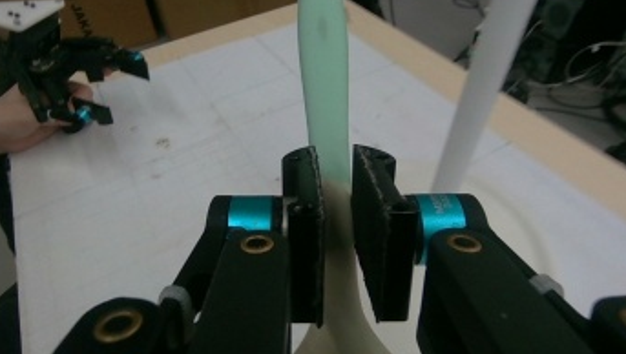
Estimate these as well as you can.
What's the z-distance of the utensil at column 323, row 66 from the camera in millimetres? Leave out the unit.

124

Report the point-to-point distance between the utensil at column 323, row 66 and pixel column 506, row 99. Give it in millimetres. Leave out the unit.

475

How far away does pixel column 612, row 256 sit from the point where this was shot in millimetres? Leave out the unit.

352

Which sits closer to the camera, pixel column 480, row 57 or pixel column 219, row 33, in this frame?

pixel column 480, row 57

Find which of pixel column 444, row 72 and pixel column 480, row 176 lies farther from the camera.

pixel column 444, row 72

